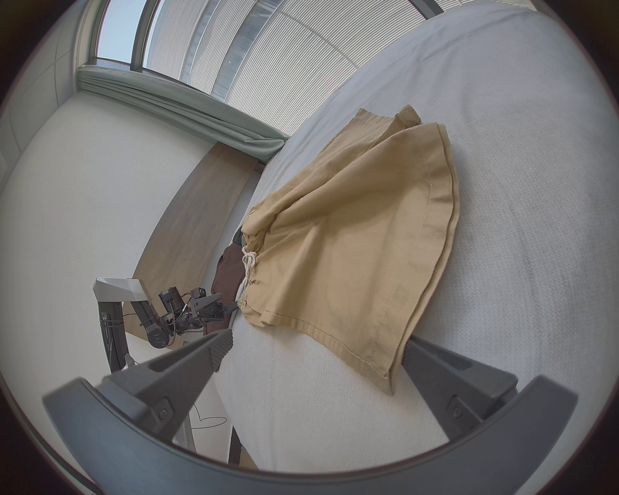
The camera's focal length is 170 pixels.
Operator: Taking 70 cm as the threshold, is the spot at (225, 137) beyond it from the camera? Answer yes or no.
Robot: Yes.
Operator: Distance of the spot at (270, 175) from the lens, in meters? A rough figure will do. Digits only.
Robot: 0.83
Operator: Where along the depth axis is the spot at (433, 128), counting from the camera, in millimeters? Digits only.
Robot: 94
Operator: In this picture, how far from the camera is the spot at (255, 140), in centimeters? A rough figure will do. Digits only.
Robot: 107
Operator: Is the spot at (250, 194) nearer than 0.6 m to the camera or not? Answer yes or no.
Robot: No.
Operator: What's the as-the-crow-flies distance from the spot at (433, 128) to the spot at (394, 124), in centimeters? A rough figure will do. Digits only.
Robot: 7
